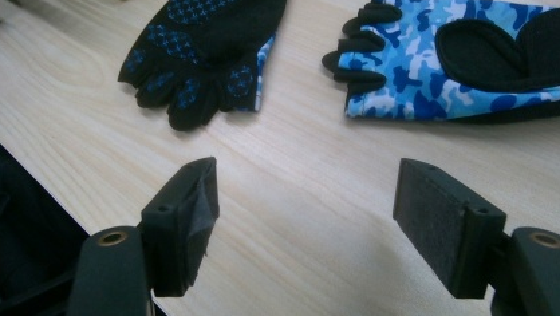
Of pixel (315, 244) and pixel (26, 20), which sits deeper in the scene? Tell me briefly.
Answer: The farther one is pixel (26, 20).
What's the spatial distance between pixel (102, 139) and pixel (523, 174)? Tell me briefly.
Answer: ~0.208 m
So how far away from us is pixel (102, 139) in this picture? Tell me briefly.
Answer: Estimated at 0.163 m.
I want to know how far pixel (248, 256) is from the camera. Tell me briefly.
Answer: 0.124 m, roughly.
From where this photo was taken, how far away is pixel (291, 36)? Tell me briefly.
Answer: Roughly 0.179 m.
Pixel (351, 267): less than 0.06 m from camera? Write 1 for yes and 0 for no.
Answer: 0
